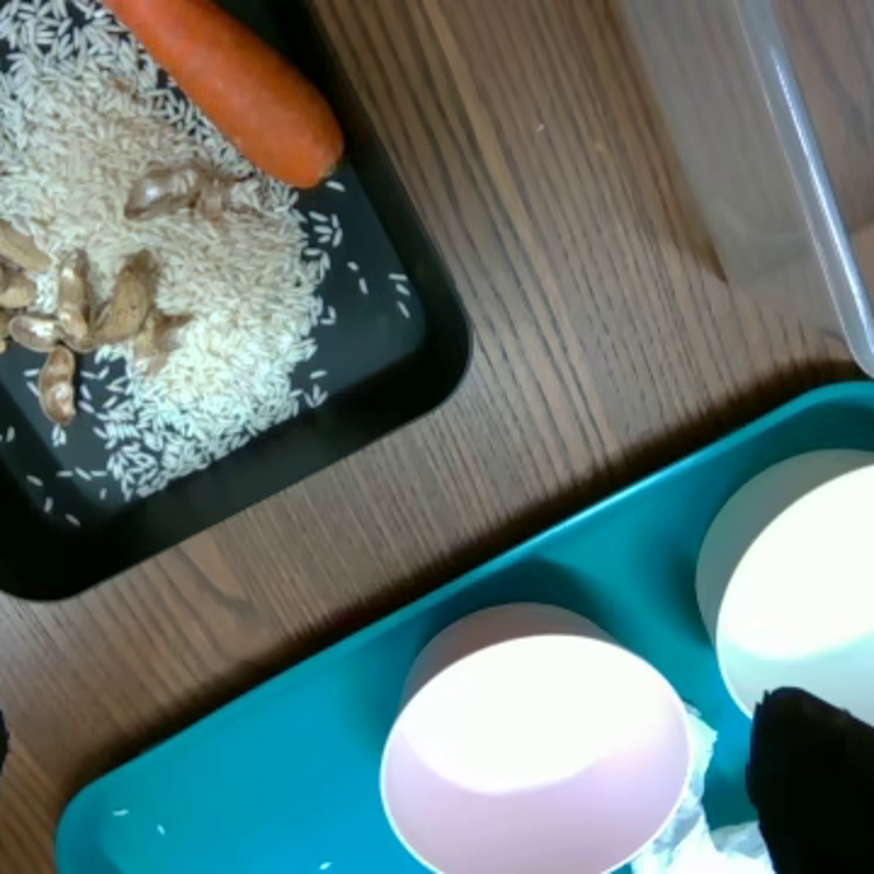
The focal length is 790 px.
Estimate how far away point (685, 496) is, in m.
0.316
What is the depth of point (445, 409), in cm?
30.1
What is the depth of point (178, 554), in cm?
31.4
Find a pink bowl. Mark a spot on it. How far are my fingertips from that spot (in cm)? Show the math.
Where the fingertips would meet: at (371, 718), depth ≈ 9.5 cm
Pink bowl: at (535, 756), depth ≈ 34.9 cm
Ahead = object depth - fingertip depth = 34.9 - 9.5 = 25.4 cm
Right of the fingertips ≈ 7.0 cm
Down from the fingertips ≈ 10.7 cm
Distance = √(ahead² + right² + down²) = √(25.4² + 7.0² + 10.7²) = 28.4 cm
